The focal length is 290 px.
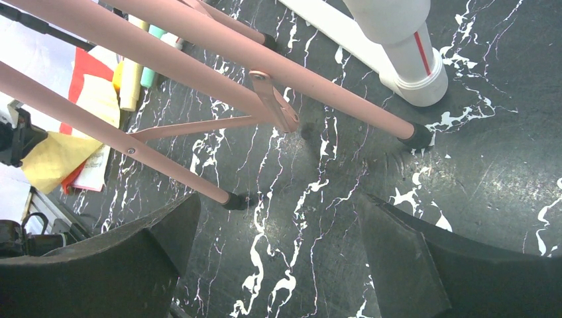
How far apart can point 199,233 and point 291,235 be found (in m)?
0.140

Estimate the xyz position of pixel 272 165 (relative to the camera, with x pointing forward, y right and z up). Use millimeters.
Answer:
(320, -10, -4)

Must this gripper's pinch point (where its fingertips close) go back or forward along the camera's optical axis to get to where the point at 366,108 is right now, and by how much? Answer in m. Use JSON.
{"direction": "forward", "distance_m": 0.031}

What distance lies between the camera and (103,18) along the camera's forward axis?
136mm

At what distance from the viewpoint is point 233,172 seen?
0.354 m

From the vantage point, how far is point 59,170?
570 mm

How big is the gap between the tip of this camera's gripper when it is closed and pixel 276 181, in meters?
0.164

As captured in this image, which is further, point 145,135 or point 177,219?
point 145,135

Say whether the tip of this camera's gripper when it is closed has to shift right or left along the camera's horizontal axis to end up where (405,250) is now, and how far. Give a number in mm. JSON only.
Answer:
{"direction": "right", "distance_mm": 42}

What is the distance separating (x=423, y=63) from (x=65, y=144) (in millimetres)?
644

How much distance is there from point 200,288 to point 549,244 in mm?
336

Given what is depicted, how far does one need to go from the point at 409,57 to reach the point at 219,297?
310 millimetres

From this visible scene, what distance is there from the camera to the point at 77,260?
6.3 cm

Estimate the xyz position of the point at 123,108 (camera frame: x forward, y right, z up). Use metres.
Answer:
(0.515, -0.285, 0.096)

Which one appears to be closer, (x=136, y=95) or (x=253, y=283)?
(x=253, y=283)

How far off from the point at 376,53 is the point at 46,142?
618mm

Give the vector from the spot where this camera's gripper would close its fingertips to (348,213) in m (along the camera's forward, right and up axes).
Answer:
(0.112, 0.063, -0.028)

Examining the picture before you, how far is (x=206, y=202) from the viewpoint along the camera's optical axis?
372 millimetres

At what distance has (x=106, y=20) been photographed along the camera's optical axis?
13.7 cm

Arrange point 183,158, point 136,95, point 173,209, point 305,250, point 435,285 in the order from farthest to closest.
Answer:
point 136,95 → point 183,158 → point 305,250 → point 173,209 → point 435,285

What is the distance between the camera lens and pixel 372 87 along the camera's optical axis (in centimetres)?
26.9

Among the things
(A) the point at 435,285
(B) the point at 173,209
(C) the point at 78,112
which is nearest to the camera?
(A) the point at 435,285

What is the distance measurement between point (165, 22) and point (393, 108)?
20.0cm

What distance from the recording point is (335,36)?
11.05 inches

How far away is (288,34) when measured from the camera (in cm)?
34.1

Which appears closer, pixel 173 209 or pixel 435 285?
pixel 435 285

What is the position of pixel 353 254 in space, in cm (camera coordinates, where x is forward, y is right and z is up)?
(25.1, 6.3, -8.1)
